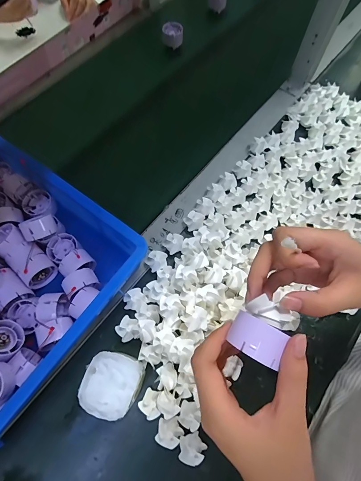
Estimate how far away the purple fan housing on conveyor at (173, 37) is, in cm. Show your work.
Opposite edges: (173, 21), (173, 50)
Physical span: about 6.6 cm
Apparent span = 50 - 21 = 29 px
Focal length: about 270 px
Depth = focal length * physical span / apparent span = 270 * 6.6 / 29 = 61.4 cm
